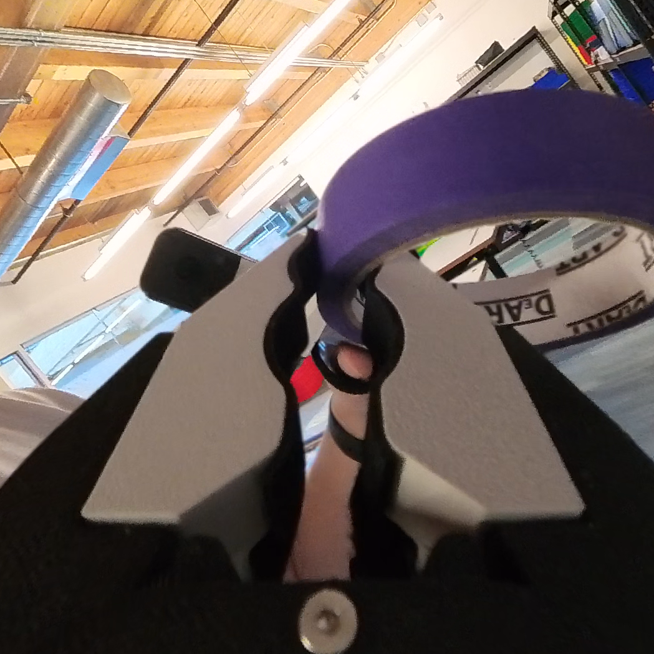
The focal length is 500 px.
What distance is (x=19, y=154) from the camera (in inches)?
140.73

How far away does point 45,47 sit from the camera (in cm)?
228.4

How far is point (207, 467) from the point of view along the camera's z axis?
73 millimetres

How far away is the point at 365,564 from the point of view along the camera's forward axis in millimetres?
374

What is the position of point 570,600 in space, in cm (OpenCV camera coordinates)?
(2.7, 2.9, 5.8)

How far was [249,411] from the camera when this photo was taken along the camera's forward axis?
0.08m

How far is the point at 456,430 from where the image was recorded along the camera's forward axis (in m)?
0.08

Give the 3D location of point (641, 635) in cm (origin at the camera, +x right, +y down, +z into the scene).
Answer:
(3.3, 3.2, 5.6)

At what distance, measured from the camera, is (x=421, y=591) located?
0.06 meters

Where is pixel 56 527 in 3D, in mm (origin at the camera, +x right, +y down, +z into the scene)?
(-34, 24, 67)

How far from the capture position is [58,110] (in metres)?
3.85

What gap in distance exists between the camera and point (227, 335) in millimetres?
94
